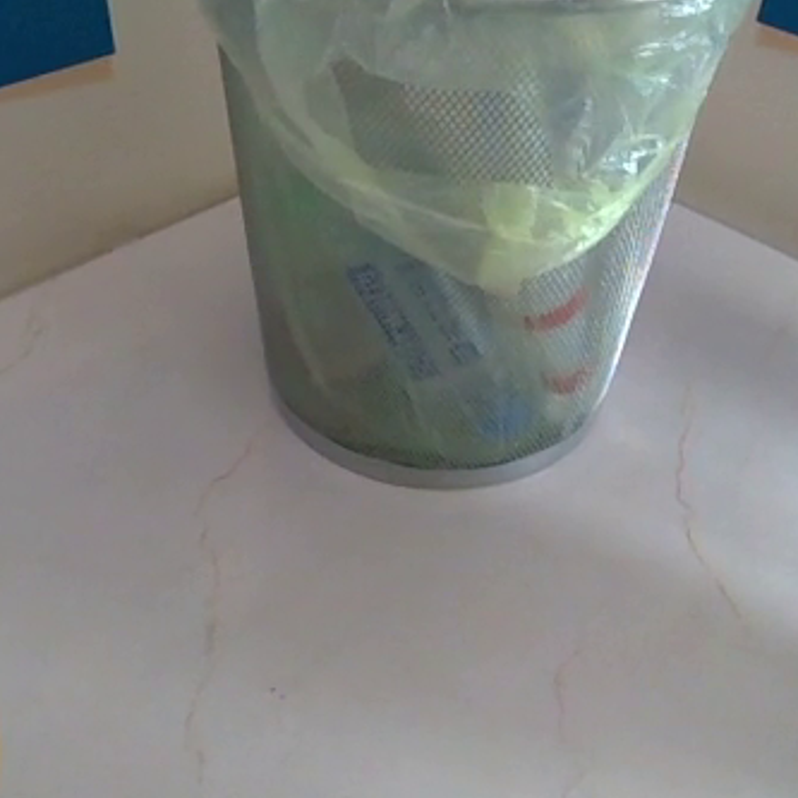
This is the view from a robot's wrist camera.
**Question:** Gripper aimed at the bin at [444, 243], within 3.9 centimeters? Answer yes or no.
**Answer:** no

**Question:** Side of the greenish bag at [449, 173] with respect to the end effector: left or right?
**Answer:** right

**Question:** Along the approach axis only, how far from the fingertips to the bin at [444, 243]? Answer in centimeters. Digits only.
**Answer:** 30.9

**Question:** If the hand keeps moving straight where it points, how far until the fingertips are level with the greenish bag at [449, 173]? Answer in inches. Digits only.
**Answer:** 11.9

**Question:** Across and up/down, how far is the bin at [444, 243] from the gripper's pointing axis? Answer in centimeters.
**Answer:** right: 1.4, down: 5.5

